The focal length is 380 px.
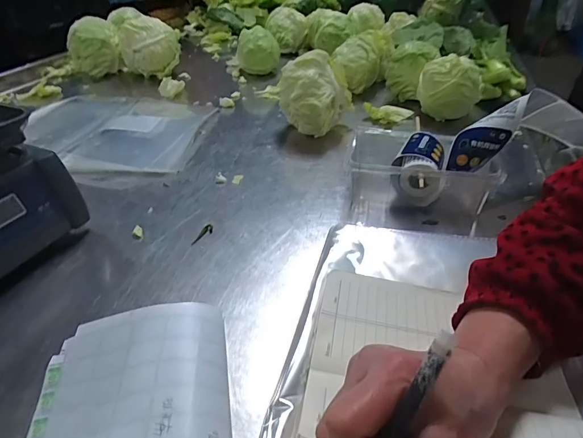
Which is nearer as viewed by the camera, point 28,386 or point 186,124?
point 28,386

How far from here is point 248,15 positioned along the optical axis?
1185 mm

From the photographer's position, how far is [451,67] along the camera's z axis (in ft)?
1.939

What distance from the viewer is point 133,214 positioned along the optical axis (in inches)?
18.54

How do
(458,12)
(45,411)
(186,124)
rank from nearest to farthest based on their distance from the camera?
(45,411), (186,124), (458,12)

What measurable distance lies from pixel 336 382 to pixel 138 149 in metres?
0.468

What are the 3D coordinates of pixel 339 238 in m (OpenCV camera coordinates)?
(0.050, 0.020, 0.396)

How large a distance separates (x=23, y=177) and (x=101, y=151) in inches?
7.64

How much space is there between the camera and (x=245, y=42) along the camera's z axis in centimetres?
86.1

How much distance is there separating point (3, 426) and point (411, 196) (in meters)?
0.432

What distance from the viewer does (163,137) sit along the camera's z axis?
0.606 meters

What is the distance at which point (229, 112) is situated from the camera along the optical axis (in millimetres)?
740

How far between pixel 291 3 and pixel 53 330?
1.315 m

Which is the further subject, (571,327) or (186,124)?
(186,124)

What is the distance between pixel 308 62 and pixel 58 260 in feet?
1.407

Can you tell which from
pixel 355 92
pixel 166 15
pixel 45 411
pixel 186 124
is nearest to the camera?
pixel 45 411

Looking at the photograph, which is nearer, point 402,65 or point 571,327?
point 571,327

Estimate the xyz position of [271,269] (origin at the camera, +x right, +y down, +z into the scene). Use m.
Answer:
(-0.020, 0.053, 0.393)

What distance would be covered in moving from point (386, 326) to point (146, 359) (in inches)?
7.41

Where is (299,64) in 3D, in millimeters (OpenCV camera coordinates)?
(13, -236, 576)

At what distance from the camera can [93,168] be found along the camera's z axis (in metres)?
0.540

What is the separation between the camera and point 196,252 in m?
0.418

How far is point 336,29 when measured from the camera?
82.9 centimetres
